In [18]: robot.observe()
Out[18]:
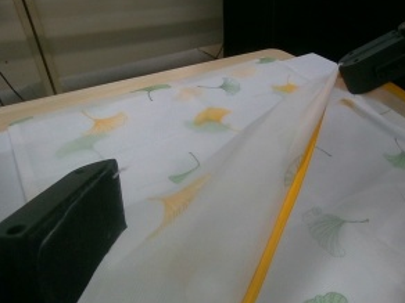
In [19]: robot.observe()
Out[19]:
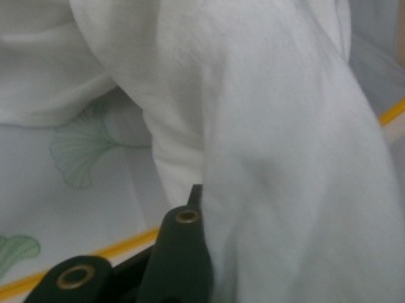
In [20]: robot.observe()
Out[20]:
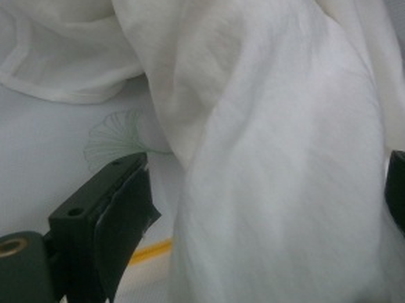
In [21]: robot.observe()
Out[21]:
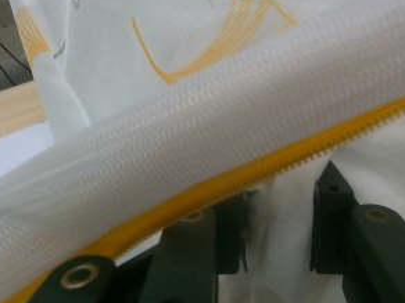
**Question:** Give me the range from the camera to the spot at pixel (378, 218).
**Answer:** 65 mm

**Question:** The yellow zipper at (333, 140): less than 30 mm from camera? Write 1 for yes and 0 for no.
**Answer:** 0

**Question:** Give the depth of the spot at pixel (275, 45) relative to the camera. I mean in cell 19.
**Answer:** 76 mm

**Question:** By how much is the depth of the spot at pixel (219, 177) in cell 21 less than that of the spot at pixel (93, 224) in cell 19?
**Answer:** 89 mm

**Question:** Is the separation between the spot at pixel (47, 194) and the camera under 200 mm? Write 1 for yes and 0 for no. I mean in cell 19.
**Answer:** 1

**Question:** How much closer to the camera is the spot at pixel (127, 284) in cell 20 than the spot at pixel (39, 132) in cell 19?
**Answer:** 46 mm

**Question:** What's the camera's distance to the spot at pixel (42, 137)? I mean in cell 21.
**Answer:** 222 mm

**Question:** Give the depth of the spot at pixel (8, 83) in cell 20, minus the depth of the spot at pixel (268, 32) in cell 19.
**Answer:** 115 mm

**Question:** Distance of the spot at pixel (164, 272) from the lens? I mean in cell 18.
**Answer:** 213 mm

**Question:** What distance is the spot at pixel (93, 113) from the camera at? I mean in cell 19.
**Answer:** 185 mm

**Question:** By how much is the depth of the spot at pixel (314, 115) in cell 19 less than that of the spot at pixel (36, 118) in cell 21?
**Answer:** 179 mm

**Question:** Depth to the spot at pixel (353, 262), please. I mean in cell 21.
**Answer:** 66 mm

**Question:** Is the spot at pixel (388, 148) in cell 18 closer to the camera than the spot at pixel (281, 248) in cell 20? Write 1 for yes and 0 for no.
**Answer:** 0

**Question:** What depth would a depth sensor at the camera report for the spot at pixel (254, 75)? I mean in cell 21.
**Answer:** 55 mm

